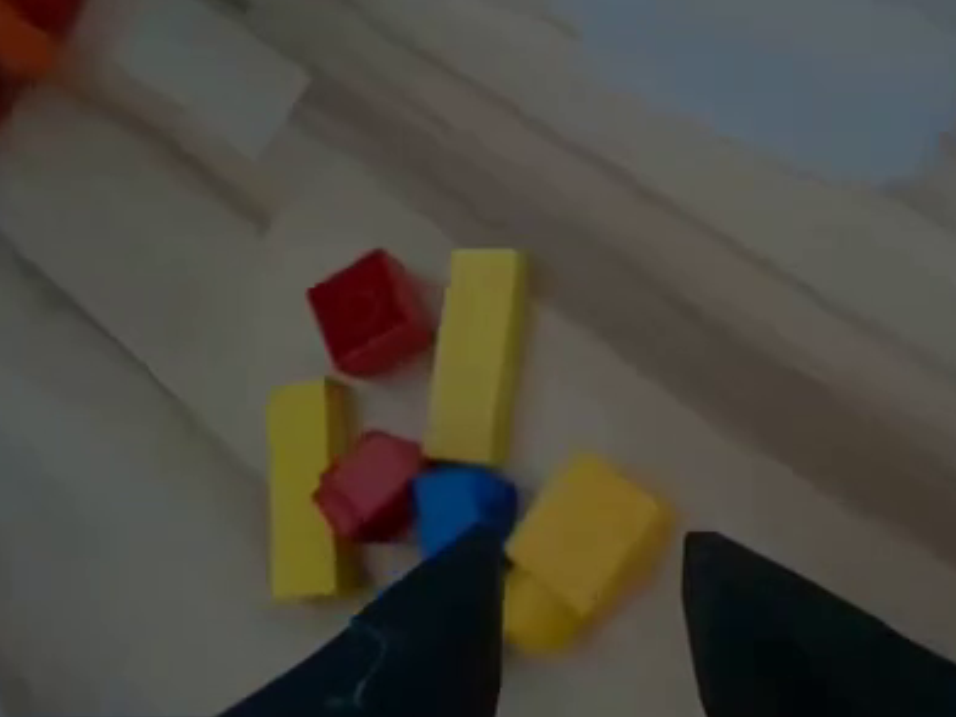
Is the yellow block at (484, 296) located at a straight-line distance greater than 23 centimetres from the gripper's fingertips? No.
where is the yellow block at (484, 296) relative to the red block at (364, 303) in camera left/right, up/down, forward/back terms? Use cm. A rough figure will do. Right 4 centimetres, up 0 centimetres and back 0 centimetres.
